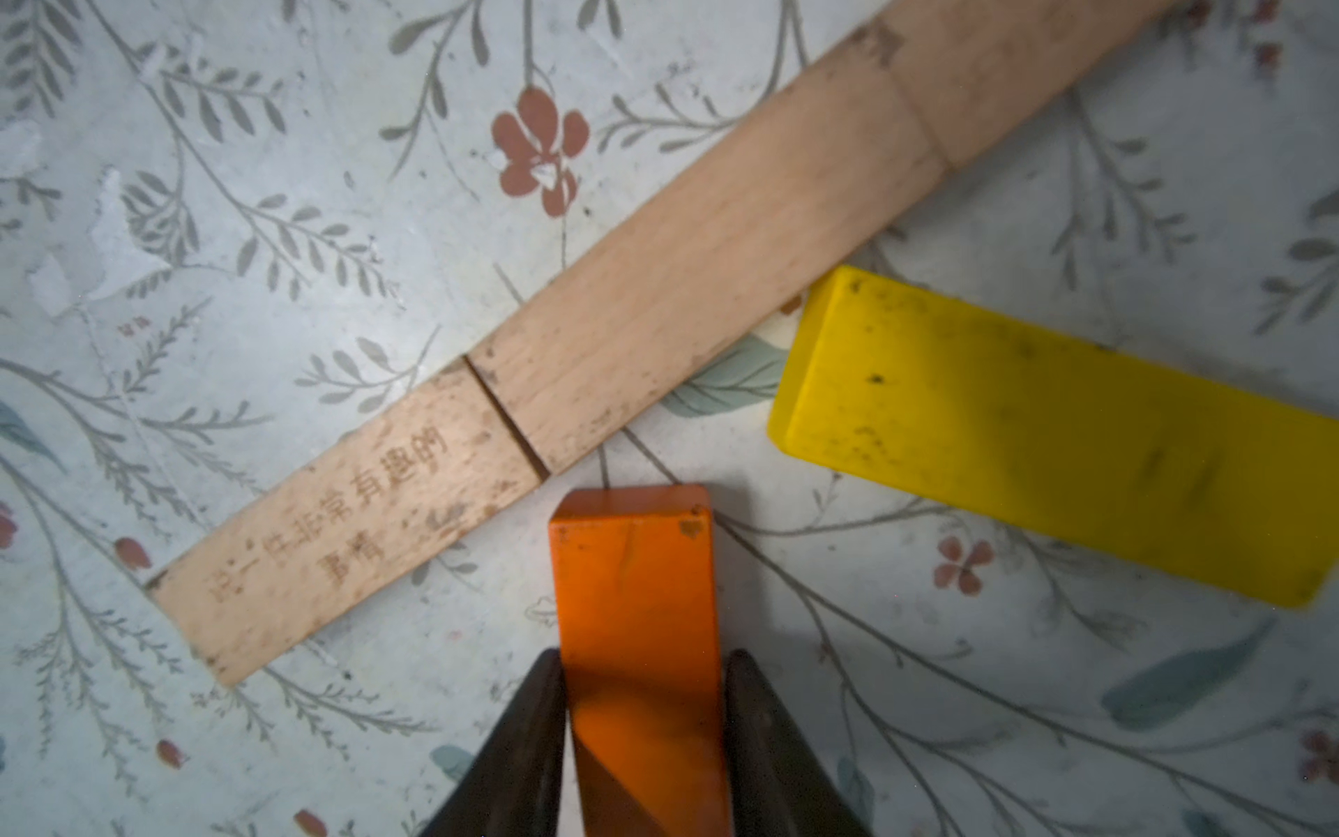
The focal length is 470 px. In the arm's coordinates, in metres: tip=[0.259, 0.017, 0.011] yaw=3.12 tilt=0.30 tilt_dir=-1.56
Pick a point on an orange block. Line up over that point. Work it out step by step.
Orange block: at (630, 572)
Going straight down, the gripper lands at: (651, 678)
Gap right in the image ≈ -0.005 m
Gap up in the image ≈ 0.026 m
Image right, in the arm's axes = (cos(yaw), sin(yaw)) = (cos(3.12), sin(3.12)) = (-1.000, 0.022)
Image up, in the arm's axes = (-sin(yaw), cos(yaw)) = (-0.022, -1.000)
Move = gap right × image right + gap up × image up = -0.005 × (-1.000, 0.022) + 0.026 × (-0.022, -1.000) = (0.004, -0.026) m
Target = tip + move = (0.259, 0.017) + (0.004, -0.026) = (0.263, -0.009) m
Length of the move = √(0.004² + (-0.026)²) = 0.026 m
Lined up before the move (within 0.02 m)? 0.026 ≥ 0.02, so no
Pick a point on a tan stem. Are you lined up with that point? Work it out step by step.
Tan stem: at (653, 290)
Going straight down, the gripper lands at: (651, 678)
Gap right in the image ≈ -0.001 m
Gap up in the image ≈ 0.070 m
Image right, in the arm's axes = (cos(yaw), sin(yaw)) = (cos(3.12), sin(3.12)) = (-1.000, 0.022)
Image up, in the arm's axes = (-sin(yaw), cos(yaw)) = (-0.022, -1.000)
Move = gap right × image right + gap up × image up = -0.001 × (-1.000, 0.022) + 0.070 × (-0.022, -1.000) = (-0.001, -0.070) m
Target = tip + move = (0.259, 0.017) + (-0.001, -0.070) = (0.258, -0.053) m
Length of the move = √((-0.001)² + (-0.070)²) = 0.070 m
Lined up (within 0.02 m)? 0.070 ≥ 0.02, so no
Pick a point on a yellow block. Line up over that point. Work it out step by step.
Yellow block: at (1050, 434)
Going straight down, the gripper lands at: (651, 678)
Gap right in the image ≈ 0.063 m
Gap up in the image ≈ 0.049 m
Image right, in the arm's axes = (cos(yaw), sin(yaw)) = (cos(3.12), sin(3.12)) = (-1.000, 0.022)
Image up, in the arm's axes = (-sin(yaw), cos(yaw)) = (-0.022, -1.000)
Move = gap right × image right + gap up × image up = 0.063 × (-1.000, 0.022) + 0.049 × (-0.022, -1.000) = (-0.064, -0.048) m
Target = tip + move = (0.259, 0.017) + (-0.064, -0.048) = (0.195, -0.031) m
Length of the move = √((-0.064)² + (-0.048)²) = 0.080 m
Lined up before the move (within 0.02 m)? 0.080 ≥ 0.02, so no
